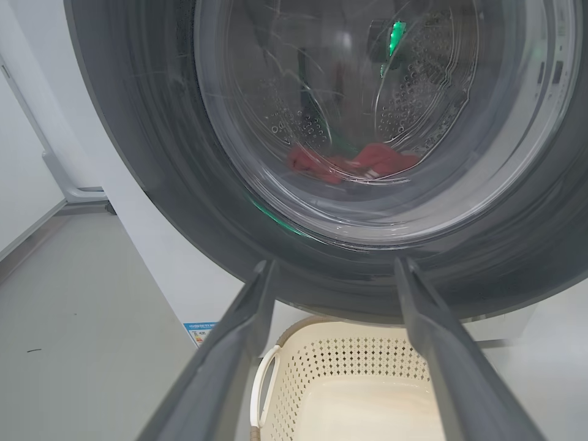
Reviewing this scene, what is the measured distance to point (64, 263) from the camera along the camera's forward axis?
2.736 feet

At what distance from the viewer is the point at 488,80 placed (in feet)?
0.862

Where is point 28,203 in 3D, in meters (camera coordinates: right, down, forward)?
(-0.756, -0.051, 0.918)

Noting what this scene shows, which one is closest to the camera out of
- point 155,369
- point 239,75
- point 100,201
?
point 239,75

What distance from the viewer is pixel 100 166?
12.37 inches

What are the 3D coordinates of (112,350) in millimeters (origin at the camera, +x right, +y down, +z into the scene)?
(-337, 244, 597)

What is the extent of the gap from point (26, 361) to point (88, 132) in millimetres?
559

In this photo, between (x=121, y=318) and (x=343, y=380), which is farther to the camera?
(x=121, y=318)

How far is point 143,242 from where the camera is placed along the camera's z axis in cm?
37.0

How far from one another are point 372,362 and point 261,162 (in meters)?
0.344

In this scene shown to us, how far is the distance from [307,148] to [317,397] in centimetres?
37.3

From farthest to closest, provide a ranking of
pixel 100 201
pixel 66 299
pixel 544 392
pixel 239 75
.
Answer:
pixel 100 201
pixel 66 299
pixel 544 392
pixel 239 75

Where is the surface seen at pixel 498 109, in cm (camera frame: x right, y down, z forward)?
(19.7, -10.7, 26.2)

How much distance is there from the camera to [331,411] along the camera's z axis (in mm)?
440

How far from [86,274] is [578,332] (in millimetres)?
1067

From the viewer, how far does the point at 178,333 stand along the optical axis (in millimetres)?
605

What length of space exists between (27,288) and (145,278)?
0.969 ft

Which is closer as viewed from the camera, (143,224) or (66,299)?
(143,224)

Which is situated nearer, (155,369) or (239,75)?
(239,75)

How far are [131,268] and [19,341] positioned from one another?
0.241 m

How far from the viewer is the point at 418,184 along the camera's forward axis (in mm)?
323

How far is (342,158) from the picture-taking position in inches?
14.38

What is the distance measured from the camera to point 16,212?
34.83 inches
